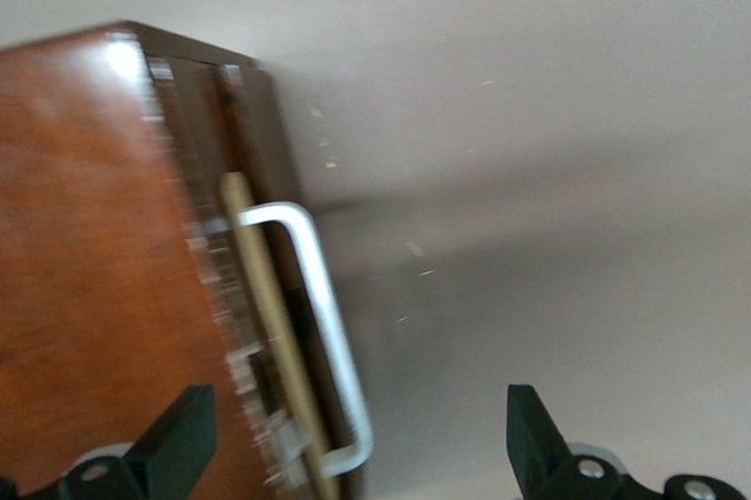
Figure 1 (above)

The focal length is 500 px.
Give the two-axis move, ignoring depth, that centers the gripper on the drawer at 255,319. left: 5.6 cm and up: 0.2 cm
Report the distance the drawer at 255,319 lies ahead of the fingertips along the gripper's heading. 7.7 cm
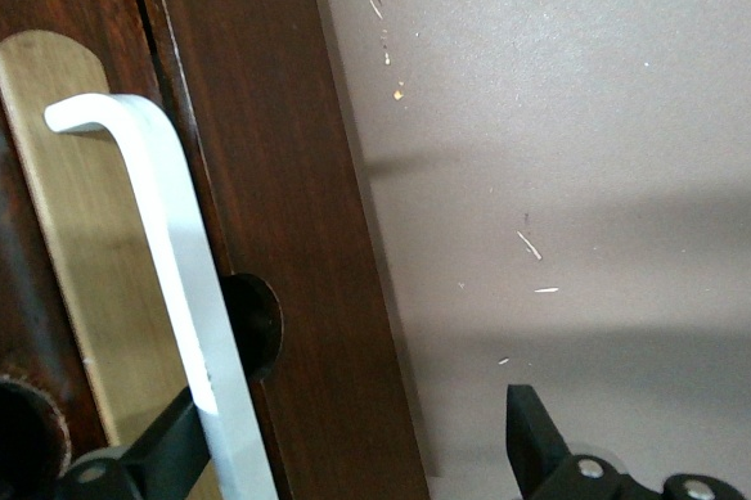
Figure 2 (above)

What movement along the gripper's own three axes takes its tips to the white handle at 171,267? left: 4.5 cm, up: 5.1 cm and back: 3.5 cm
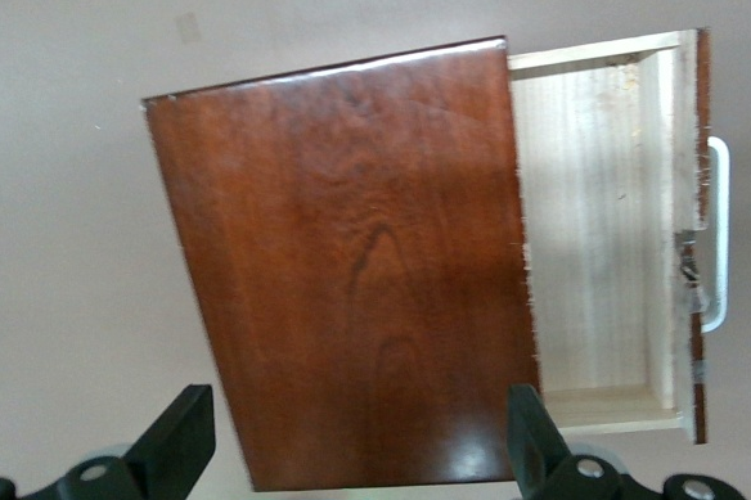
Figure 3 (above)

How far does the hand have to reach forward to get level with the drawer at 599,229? 26.6 cm
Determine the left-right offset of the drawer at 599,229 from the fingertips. right: 18.8 cm
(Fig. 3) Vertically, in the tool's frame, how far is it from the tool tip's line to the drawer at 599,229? up: 2.1 cm
